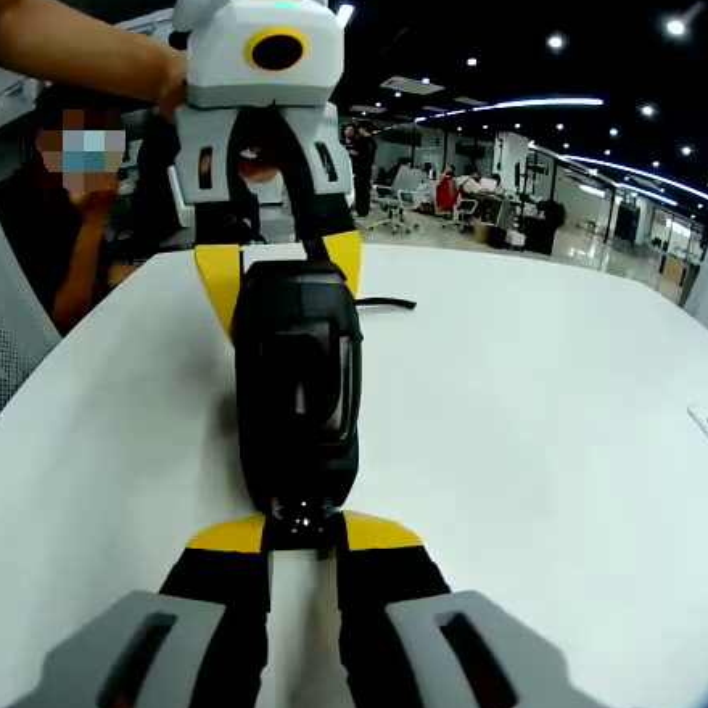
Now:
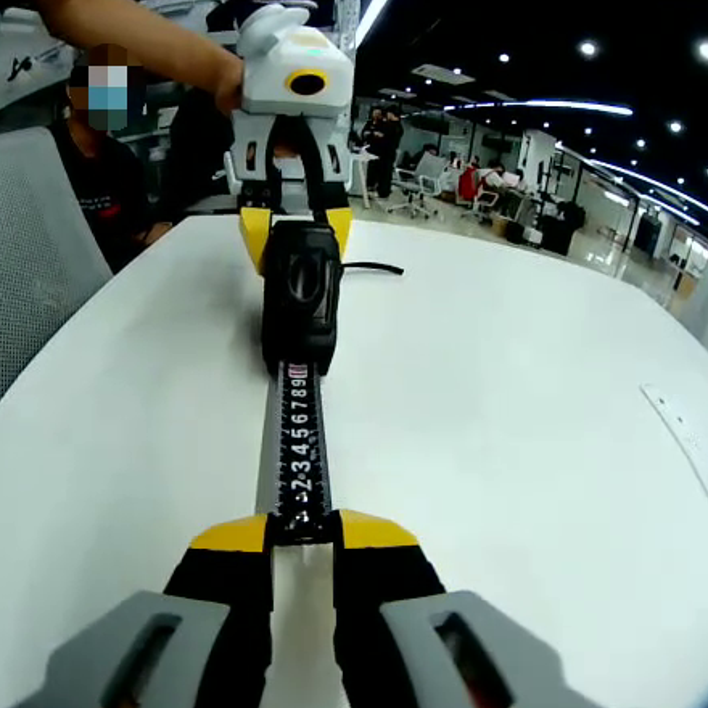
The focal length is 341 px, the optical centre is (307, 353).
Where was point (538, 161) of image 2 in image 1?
[514, 163]
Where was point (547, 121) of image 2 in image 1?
[519, 122]
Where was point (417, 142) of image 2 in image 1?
[391, 157]
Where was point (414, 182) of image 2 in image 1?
[392, 197]
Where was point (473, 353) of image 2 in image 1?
[527, 412]
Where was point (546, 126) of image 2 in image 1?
[517, 127]
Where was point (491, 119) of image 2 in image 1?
[463, 126]
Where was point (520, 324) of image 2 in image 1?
[562, 357]
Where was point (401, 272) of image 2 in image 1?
[411, 305]
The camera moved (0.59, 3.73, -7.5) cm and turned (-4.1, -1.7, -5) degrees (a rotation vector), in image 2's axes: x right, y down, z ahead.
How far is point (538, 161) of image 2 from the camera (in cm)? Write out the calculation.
Same point in image 1: (514, 163)
Lens distortion: too large to triangulate
Depth by eye ~ 386.7 cm
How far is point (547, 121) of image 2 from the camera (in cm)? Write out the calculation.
Same point in image 1: (519, 122)
Lens distortion: too large to triangulate
Depth by eye ~ 346.6 cm
